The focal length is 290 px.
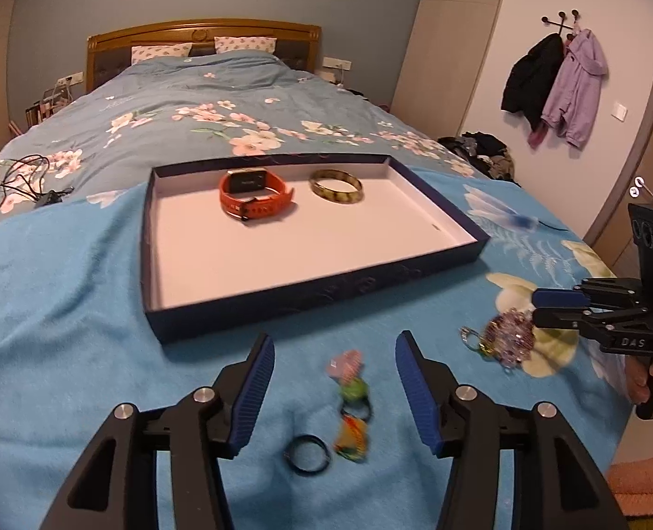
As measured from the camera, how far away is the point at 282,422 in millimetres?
133

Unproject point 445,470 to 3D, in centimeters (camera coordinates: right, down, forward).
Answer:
(6.6, 11.5, 12.1)

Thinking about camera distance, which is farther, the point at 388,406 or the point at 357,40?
the point at 357,40

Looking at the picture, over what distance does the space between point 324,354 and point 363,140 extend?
0.75 m

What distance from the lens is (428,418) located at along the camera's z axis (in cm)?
7.2

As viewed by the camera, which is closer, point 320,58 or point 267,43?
point 267,43

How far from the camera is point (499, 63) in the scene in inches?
51.18

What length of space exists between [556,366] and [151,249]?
35.4 cm

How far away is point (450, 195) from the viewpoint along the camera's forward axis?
1.254 feet

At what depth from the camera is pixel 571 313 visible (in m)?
0.16

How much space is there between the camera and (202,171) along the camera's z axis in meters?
0.27

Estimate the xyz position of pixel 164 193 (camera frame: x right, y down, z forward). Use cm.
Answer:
(-16.7, -7.3, 25.6)

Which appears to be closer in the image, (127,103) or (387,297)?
(387,297)

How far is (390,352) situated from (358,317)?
34 mm

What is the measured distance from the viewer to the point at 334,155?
1.092 feet

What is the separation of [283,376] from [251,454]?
0.05 metres

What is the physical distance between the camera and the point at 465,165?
32.65 inches

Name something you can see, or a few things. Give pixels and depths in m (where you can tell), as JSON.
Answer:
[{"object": "bangle", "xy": [337, 187]}, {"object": "orange watch", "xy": [256, 194]}, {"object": "tray", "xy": [312, 292], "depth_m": 0.178}, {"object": "small hair ties", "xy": [352, 401]}, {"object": "black ring", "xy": [309, 455]}]
